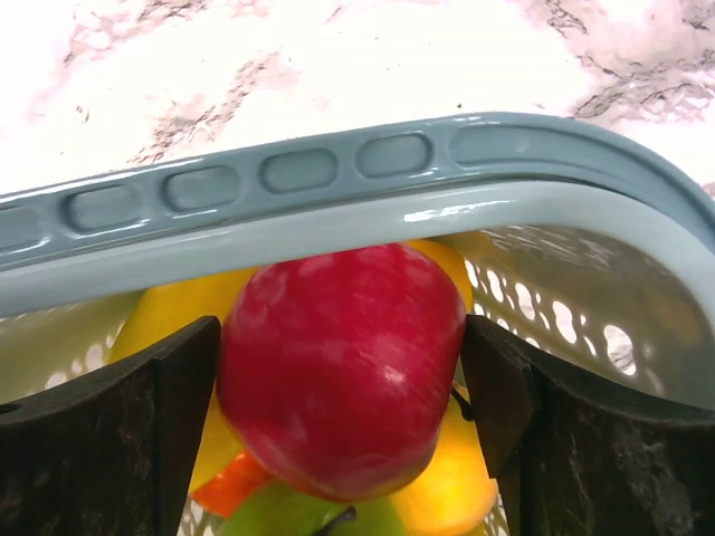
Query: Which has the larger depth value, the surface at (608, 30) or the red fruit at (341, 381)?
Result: surface at (608, 30)
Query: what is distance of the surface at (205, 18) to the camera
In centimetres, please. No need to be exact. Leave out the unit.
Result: 21
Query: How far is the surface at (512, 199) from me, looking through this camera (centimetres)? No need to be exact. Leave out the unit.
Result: 7
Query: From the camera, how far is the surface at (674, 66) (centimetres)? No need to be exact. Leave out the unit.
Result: 24
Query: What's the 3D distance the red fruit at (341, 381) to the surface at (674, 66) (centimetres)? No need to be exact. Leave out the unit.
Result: 26
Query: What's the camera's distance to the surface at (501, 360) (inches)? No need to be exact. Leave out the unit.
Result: 4
